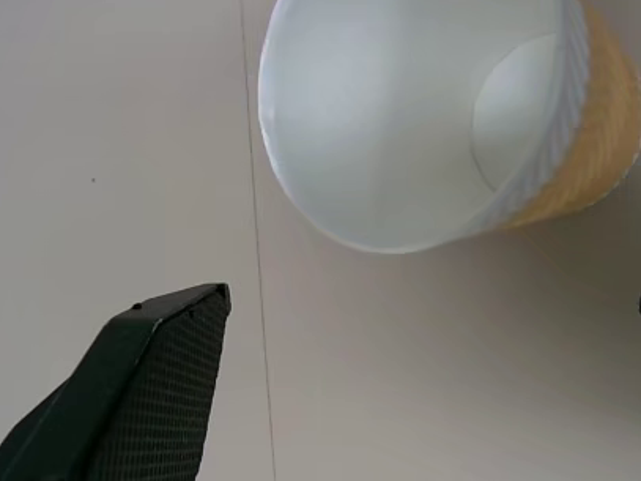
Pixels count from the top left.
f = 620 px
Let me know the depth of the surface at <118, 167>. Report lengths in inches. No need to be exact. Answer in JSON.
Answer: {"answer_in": 13}
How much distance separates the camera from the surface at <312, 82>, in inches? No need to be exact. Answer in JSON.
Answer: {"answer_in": 6}
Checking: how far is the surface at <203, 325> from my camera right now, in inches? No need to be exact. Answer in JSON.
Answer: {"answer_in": 4}
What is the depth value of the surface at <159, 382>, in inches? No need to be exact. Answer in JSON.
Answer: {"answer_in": 3}
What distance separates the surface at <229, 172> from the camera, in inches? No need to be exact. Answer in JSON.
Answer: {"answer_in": 11}
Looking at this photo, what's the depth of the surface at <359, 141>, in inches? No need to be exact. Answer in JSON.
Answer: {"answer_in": 6}
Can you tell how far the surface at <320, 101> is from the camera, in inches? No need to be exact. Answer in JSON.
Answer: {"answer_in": 6}
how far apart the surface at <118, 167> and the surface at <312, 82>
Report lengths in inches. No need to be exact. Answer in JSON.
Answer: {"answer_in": 9}
